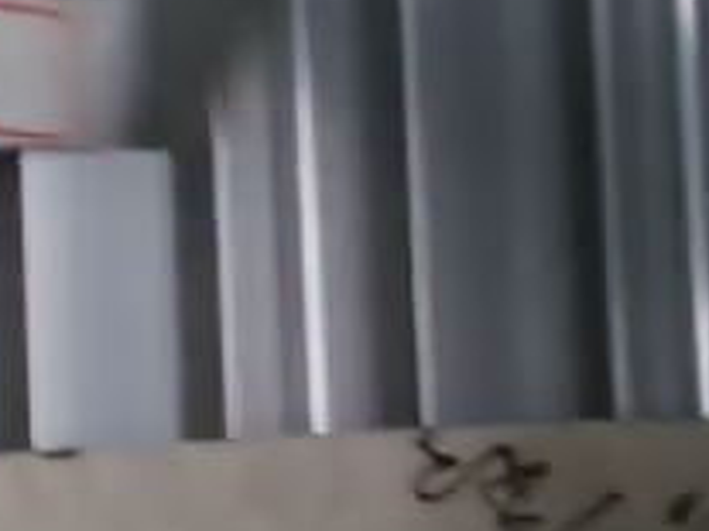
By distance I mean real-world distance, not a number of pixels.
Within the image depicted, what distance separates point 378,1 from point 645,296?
8.1cm

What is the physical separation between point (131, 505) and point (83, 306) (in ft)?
0.137

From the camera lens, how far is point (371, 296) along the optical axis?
1.038 feet

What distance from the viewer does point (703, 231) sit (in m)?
0.323

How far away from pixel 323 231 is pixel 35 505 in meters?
0.080

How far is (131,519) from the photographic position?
301 millimetres

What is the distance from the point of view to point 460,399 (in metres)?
0.316

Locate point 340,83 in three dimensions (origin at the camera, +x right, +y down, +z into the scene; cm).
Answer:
(-0.3, -3.7, 32.0)

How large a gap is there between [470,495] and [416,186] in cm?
6.4

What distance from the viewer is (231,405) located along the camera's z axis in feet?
1.022

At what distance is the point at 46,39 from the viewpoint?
13.1cm

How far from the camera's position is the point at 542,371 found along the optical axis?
318 millimetres

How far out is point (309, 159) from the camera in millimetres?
318

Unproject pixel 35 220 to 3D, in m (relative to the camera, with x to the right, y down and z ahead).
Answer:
(-0.065, -0.009, 0.311)

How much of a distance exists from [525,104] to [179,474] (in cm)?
10.4

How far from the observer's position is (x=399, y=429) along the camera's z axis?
308 millimetres

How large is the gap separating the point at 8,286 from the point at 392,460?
85 mm

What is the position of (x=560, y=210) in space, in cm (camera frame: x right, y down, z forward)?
(4.2, -1.1, 32.1)
